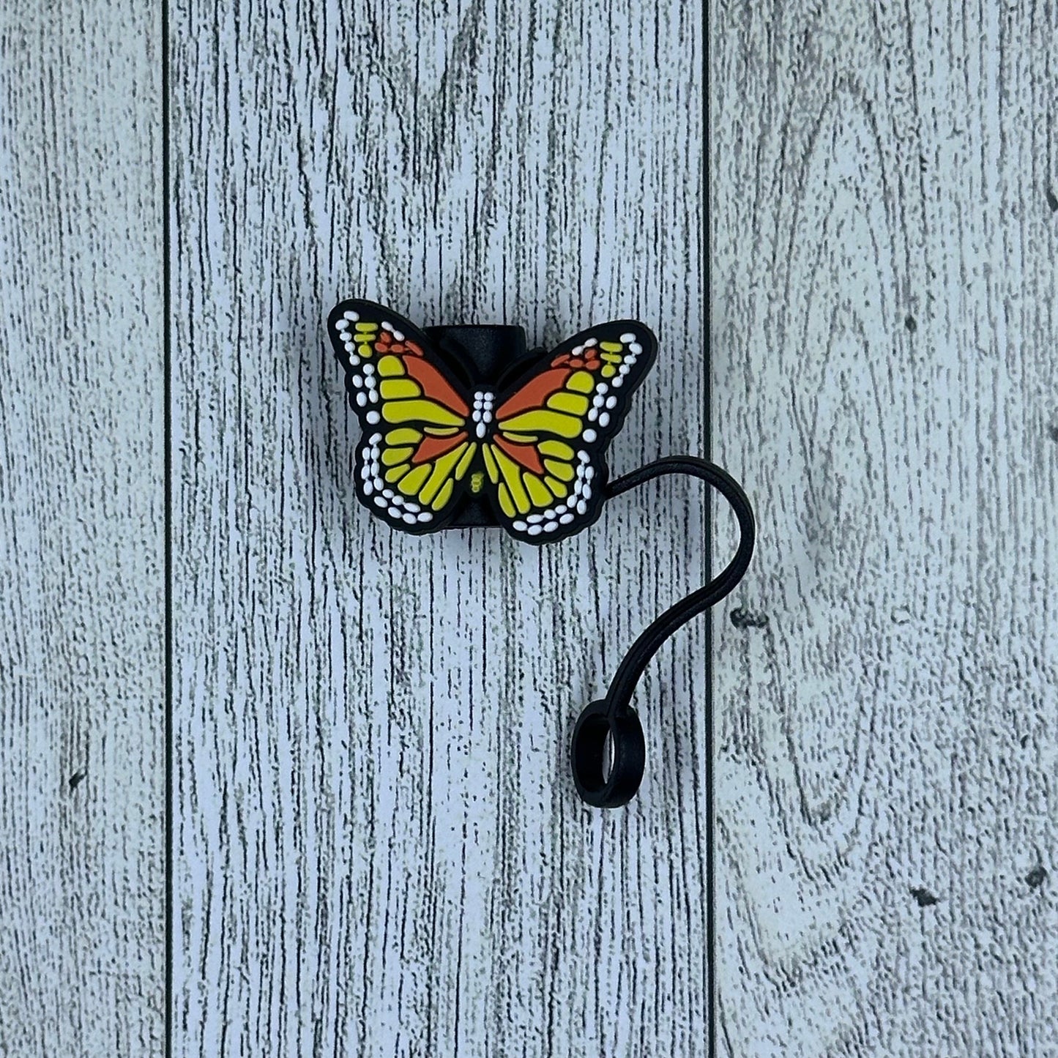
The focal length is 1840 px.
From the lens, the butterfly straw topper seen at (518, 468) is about 22 centimeters away.
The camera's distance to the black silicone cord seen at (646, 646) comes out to 22 centimeters.
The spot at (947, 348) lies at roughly 23 centimeters from the camera.
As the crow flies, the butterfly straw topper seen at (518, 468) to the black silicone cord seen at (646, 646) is 3 centimeters.
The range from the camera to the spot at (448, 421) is 22 centimeters.
